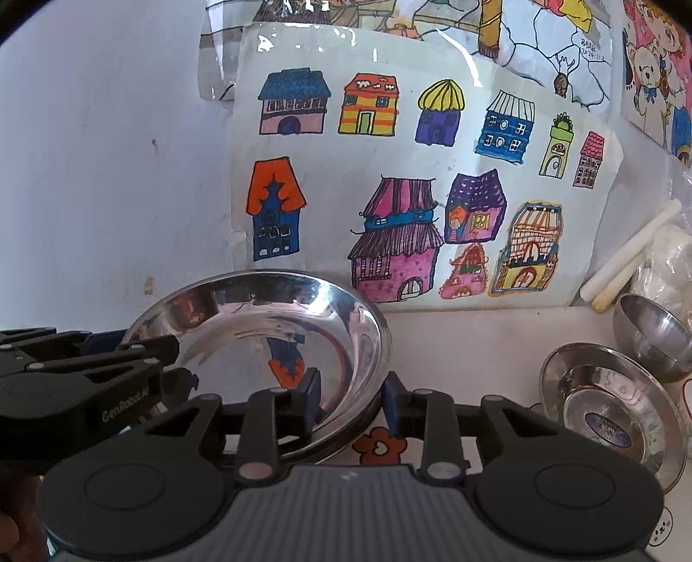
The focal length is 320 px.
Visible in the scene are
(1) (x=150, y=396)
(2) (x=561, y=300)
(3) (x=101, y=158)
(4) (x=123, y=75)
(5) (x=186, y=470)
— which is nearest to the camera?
(5) (x=186, y=470)

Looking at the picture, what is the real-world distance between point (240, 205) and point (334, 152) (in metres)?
0.080

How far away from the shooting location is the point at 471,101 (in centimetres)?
19.8

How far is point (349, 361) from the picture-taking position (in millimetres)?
179

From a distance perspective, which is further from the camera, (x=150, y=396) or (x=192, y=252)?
(x=192, y=252)

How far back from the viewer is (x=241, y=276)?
212 mm

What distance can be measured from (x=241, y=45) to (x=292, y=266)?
17.9 cm

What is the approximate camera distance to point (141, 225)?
0.216 m

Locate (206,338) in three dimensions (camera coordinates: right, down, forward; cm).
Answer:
(-9.6, 2.6, 20.1)

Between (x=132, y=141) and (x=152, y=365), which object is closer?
(x=152, y=365)

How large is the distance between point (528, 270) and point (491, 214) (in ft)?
0.265

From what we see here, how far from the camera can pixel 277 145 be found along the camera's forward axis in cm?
20.3

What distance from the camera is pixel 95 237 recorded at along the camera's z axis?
0.211 meters

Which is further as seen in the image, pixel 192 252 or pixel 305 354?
pixel 192 252

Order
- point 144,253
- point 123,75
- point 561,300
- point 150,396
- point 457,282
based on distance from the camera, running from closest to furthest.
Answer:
point 150,396 → point 123,75 → point 144,253 → point 457,282 → point 561,300

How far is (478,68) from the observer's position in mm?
183

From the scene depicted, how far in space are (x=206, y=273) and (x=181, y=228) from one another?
0.043 m

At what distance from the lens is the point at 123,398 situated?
0.299 feet

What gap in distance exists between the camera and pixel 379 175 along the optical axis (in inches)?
8.91

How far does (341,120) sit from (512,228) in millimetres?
181

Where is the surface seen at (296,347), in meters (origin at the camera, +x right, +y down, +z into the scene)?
(-0.034, 0.031, 0.201)

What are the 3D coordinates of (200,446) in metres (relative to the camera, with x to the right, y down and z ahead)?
(-0.033, 0.033, 0.061)

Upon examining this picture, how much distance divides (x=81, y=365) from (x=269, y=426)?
0.086 m
